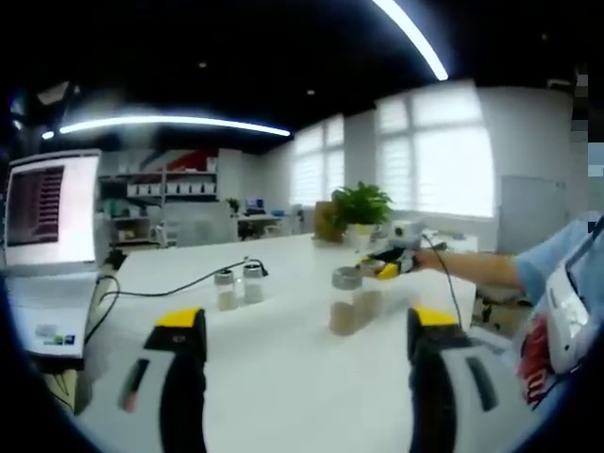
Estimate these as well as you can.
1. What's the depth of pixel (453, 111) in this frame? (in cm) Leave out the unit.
168.0
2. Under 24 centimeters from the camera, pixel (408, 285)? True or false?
false
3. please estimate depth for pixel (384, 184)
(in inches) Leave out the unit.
105.3
